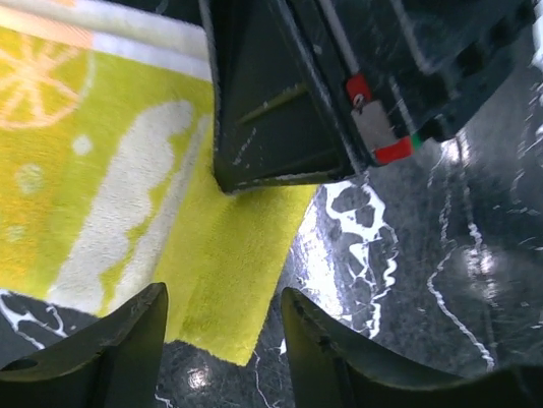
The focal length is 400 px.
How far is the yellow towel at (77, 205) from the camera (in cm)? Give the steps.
True size ≈ 11.4 cm
Opposite edges: (51, 302), (124, 39)
Size in the image = √((124 - 51)² + (302 - 39)²) = 273 px
Distance = focal length × true size / size in the image = 400 × 11.4 / 273 = 16.7 cm
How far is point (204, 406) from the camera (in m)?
0.206
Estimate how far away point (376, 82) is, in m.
0.073
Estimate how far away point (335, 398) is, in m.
0.083
